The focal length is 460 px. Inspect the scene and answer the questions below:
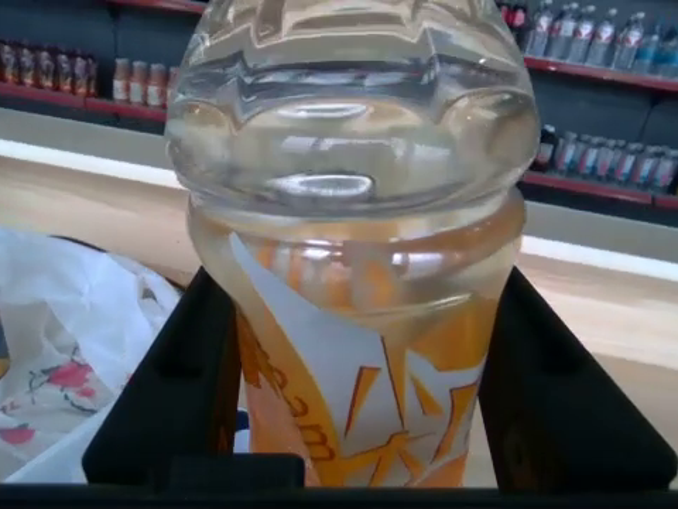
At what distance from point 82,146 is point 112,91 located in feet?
5.210

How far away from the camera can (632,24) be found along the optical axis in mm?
1707

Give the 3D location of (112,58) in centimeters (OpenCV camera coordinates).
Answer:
(-90.3, -77.8, 178.6)

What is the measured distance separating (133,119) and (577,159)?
5.737 feet

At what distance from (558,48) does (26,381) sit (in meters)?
1.962

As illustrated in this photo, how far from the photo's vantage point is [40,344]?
16.65 inches

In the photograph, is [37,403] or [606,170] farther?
[606,170]

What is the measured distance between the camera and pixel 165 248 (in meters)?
0.614

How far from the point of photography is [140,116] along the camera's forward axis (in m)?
1.770

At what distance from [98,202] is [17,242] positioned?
0.172 meters

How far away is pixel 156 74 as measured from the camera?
1.753 metres

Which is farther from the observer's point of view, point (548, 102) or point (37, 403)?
point (548, 102)

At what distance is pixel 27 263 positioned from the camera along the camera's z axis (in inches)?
17.28

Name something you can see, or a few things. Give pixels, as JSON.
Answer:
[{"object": "bottle", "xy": [356, 211]}]

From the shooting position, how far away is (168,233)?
60.4 centimetres

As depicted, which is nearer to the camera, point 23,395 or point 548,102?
point 23,395

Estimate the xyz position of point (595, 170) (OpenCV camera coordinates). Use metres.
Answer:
(1.004, -0.330, 1.850)

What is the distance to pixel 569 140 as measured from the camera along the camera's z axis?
182.1 cm
